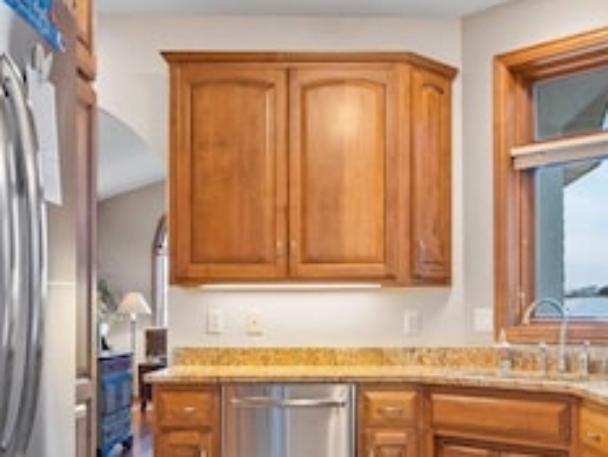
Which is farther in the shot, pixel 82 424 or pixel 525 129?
pixel 525 129

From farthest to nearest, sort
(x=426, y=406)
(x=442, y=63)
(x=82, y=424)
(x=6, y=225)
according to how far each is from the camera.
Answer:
1. (x=442, y=63)
2. (x=426, y=406)
3. (x=82, y=424)
4. (x=6, y=225)

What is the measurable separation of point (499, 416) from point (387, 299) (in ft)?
3.44

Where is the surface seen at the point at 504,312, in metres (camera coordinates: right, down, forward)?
(1.00, 0.42, 3.79)

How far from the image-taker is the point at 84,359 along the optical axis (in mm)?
2299

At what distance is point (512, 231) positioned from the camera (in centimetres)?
381

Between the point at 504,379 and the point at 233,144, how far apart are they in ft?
5.57

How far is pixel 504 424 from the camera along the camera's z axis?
10.1ft

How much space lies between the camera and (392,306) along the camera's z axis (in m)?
3.99

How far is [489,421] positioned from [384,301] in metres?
1.02

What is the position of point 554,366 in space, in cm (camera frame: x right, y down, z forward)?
(117, 65, 353)

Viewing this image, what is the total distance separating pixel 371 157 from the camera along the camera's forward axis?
3811 mm

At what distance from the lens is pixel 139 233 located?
11165mm

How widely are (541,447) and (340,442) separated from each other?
2.92 feet

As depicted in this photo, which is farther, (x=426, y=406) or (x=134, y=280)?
(x=134, y=280)

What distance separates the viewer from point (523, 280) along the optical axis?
3782mm

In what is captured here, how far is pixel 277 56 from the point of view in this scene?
152 inches

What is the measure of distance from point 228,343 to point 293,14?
170 cm

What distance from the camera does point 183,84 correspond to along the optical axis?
3919mm

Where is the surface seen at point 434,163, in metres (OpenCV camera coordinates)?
(0.66, -0.31, 3.89)

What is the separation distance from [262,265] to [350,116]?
825 millimetres

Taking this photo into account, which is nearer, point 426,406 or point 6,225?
point 6,225

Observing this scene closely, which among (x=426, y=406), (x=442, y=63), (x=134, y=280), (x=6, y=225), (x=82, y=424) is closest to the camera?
(x=6, y=225)
